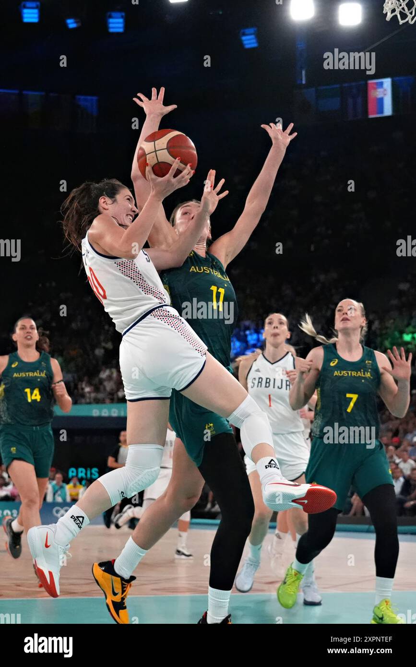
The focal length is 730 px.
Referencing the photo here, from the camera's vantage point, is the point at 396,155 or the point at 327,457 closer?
the point at 327,457

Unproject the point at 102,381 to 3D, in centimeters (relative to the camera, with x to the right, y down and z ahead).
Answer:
(-232, 105, 1605)

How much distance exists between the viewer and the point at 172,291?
446 cm

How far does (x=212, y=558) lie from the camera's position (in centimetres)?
385

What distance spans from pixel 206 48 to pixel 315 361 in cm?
1297

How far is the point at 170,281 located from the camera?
14.7ft

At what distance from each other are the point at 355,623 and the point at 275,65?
13645mm

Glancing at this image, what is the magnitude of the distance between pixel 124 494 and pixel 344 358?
2.08 m

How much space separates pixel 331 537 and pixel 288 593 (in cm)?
62

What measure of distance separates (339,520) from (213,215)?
862 cm

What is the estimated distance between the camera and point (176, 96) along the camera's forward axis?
16891mm

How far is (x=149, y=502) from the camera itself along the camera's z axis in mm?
8891

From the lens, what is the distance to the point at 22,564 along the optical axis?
7.32 metres

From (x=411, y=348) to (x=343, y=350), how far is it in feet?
35.1

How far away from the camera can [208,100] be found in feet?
56.9

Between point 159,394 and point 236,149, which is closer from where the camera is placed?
point 159,394

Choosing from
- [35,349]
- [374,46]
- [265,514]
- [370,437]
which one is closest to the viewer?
[370,437]

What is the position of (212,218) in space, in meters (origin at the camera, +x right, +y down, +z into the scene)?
(0.12, -2.77, 17.44)

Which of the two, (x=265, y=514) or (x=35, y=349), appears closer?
(x=265, y=514)

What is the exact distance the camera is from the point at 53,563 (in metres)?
3.75

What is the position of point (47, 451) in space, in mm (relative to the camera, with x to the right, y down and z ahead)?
(-1502, 1108, 6809)

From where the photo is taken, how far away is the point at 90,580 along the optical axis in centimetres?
636
